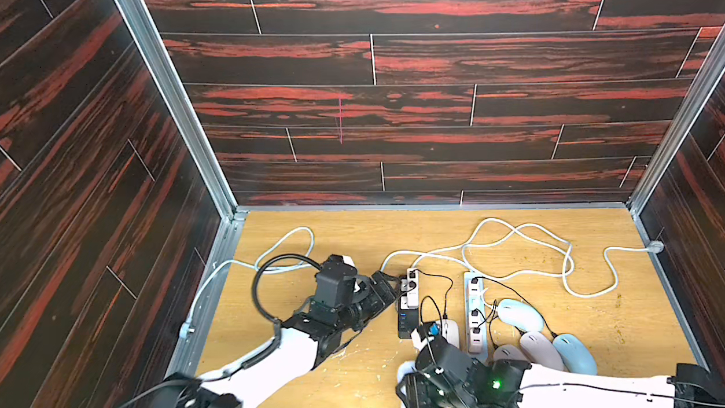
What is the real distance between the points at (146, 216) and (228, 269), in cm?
25.3
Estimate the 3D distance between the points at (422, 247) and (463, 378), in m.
0.565
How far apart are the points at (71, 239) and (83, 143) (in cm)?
16.5
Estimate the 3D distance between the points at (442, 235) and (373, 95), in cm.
40.6
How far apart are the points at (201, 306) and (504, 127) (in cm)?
88.4
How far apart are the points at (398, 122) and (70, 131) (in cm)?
63.2
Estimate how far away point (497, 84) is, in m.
0.952
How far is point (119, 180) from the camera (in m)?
0.804
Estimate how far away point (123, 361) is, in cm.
82.9
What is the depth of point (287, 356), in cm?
63.2
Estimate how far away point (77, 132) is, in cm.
70.7
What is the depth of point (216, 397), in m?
0.465
